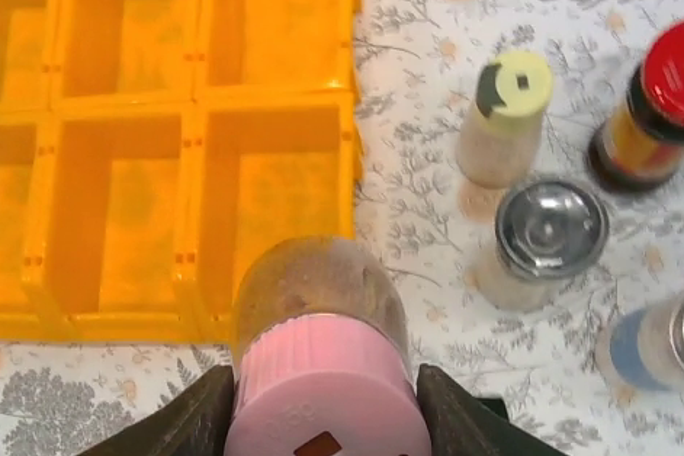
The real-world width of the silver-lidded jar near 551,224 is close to 0.06 m.
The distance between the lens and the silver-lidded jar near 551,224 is 0.32 m.
